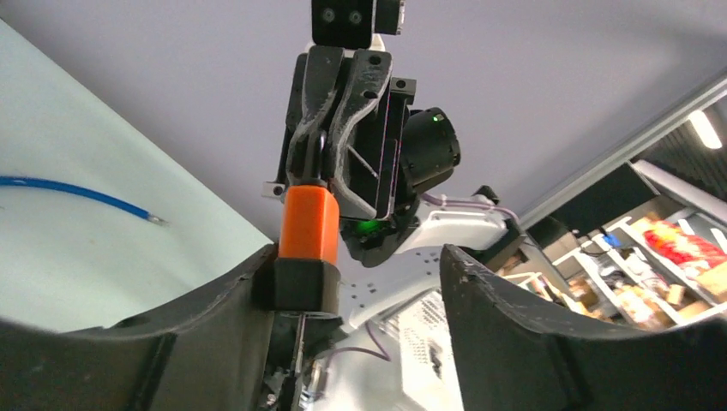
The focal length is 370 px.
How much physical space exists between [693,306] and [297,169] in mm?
4343

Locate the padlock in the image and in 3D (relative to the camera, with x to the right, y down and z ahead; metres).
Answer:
(309, 224), at (-0.018, 0.006, 0.121)

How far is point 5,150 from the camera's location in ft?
1.604

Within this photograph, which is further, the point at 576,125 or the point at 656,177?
the point at 656,177

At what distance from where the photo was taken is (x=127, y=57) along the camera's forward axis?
70.2cm

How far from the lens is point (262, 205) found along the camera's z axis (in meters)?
0.832

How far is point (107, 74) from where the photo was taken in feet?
2.347

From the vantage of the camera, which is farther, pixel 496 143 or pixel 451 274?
pixel 496 143

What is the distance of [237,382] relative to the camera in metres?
0.094

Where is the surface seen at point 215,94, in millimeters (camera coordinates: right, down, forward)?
(-298, -221, 727)

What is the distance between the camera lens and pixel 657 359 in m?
0.042

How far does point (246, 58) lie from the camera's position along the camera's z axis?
69.7 centimetres

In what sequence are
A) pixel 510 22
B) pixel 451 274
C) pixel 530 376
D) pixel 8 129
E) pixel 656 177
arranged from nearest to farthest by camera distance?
pixel 530 376
pixel 451 274
pixel 8 129
pixel 510 22
pixel 656 177

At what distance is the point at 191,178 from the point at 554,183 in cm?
75.4

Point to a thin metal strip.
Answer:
(298, 338)

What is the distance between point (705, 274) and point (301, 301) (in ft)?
14.722

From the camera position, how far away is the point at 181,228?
0.636m

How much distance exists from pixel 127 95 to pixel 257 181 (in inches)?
11.92

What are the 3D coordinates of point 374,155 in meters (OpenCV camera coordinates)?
(0.004, -0.029, 0.209)
